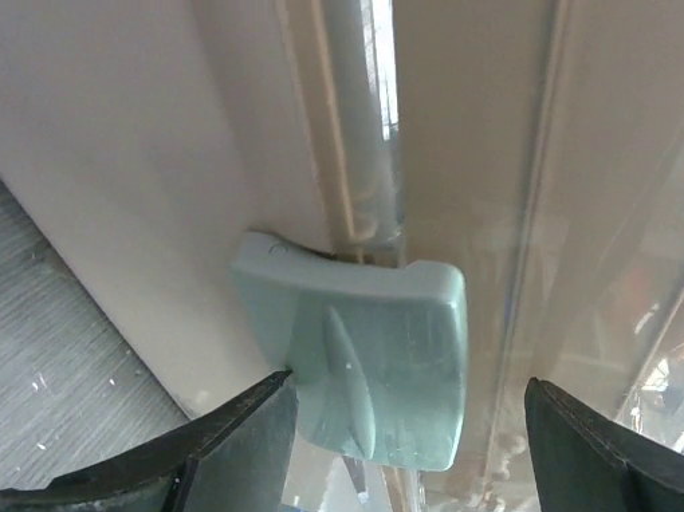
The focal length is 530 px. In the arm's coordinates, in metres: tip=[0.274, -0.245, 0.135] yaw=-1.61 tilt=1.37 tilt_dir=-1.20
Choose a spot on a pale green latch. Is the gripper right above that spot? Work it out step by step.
Pale green latch: at (373, 354)
Going straight down, the gripper lands at: (50, 335)
Offset right in the picture ≈ -0.018 m, after correcting for the viewing angle (in raw pixels, the point is right of the landing spot)
Offset up in the picture ≈ 0.019 m, after correcting for the viewing angle (in raw pixels, the point is below the landing spot)
Picture right, in the arm's axes = (cos(yaw), sin(yaw)) = (cos(-1.61), sin(-1.61)) = (-0.039, -0.999)
Picture up, in the arm's axes = (-sin(yaw), cos(yaw)) = (0.999, -0.039)
Move = offset right × picture right + offset up × picture up = -0.018 × (-0.039, -0.999) + 0.019 × (0.999, -0.039) = (0.020, 0.017) m
New position = tip + move = (0.274, -0.245) + (0.020, 0.017) = (0.294, -0.228) m
Length of the move = √(0.020² + 0.017²) = 0.026 m
Lined up (within 0.02 m)? 0.026 ≥ 0.02, so no
